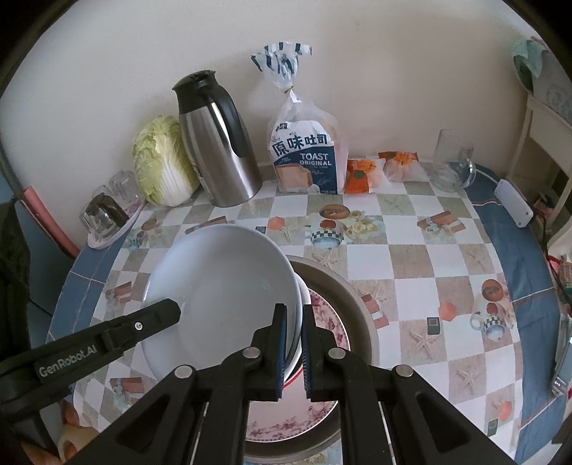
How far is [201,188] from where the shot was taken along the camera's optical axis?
50.8 cm

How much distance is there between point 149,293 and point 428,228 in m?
0.393

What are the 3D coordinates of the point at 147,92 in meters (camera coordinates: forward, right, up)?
(0.352, -0.356, 0.401)

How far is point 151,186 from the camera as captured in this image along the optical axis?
0.387 meters

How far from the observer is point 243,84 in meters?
0.362

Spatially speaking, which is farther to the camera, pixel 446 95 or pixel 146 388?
pixel 446 95

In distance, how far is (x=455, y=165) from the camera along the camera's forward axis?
32.1cm

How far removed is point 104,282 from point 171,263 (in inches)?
16.54

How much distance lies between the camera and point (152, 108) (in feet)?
1.277

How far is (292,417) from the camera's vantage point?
6.76 inches

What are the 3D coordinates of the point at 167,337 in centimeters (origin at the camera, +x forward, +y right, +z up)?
(13.5, -9.0, -6.2)

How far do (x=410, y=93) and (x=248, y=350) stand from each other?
0.528 meters

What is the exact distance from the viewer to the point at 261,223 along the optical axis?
390 millimetres

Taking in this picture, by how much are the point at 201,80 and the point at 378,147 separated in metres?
0.406

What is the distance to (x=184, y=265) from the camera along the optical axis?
150 mm

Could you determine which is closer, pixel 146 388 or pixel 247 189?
pixel 146 388

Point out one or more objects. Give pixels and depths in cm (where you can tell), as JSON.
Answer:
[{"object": "glass mug", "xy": [452, 161]}, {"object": "blue plate", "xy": [222, 286], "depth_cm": 15.4}]
